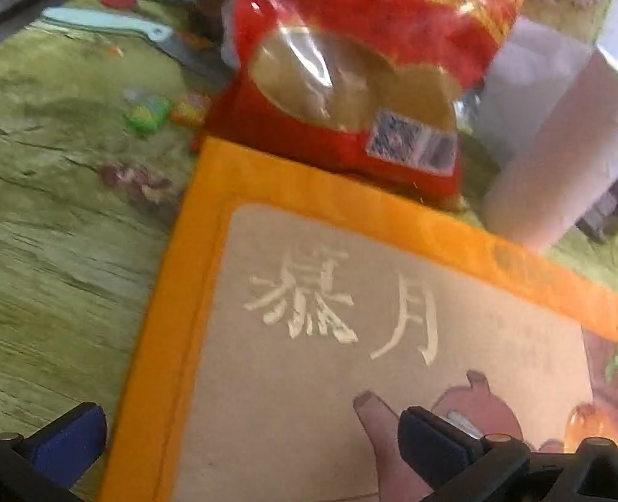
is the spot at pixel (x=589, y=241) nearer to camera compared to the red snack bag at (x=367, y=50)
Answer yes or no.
No.

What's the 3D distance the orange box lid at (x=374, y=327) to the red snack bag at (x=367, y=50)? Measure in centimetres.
~16.7 centimetres.

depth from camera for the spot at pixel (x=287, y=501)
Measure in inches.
~5.3 inches.

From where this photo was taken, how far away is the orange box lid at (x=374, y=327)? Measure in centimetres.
~19.3 centimetres.

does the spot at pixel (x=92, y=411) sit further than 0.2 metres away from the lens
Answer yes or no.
No.

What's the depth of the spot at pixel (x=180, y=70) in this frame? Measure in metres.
~0.320 metres.

